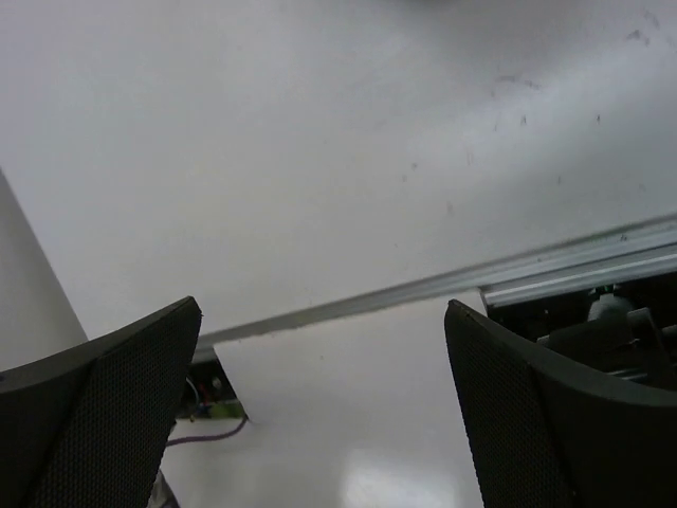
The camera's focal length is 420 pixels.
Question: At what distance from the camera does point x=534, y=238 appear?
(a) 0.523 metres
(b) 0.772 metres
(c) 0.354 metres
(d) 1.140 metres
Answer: (c) 0.354 metres

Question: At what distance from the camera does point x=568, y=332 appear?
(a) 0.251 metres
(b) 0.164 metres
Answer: (a) 0.251 metres

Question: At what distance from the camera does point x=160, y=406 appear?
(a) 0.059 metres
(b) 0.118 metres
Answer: (b) 0.118 metres

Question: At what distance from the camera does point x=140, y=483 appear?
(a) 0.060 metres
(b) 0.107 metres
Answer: (b) 0.107 metres

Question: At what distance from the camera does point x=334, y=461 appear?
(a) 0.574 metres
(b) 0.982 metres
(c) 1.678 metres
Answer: (a) 0.574 metres

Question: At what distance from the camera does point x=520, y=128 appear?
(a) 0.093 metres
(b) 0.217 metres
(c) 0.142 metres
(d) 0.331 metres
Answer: (d) 0.331 metres

